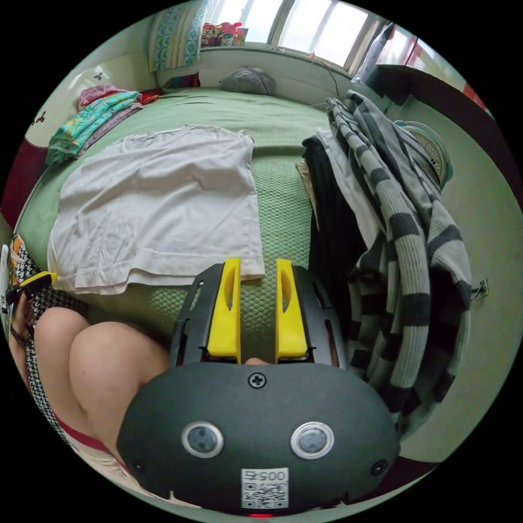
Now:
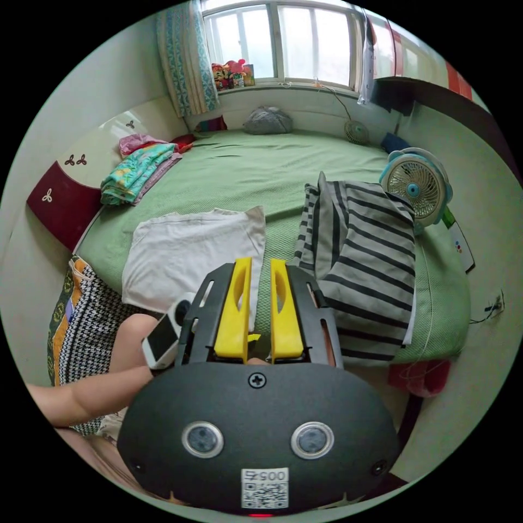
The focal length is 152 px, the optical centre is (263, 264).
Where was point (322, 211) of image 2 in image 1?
[373, 116]
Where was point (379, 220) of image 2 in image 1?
[416, 162]
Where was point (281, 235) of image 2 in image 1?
[273, 173]
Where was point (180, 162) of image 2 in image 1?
[140, 112]
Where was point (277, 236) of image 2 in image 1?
[268, 174]
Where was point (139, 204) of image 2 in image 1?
[82, 156]
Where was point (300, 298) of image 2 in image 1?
moved
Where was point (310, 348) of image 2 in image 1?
on the gripper
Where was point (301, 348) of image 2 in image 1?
on the gripper
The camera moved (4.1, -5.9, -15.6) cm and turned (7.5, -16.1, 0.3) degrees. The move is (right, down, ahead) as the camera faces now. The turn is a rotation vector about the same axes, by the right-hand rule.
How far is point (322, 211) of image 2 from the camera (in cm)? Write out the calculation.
Match in image 1: (373, 116)
Lens distortion: too large to triangulate
Depth by eye ≈ 22.6 cm
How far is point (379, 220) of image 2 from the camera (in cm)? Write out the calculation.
Match in image 1: (416, 162)
Lens distortion: too large to triangulate
Depth by eye ≈ 22.9 cm
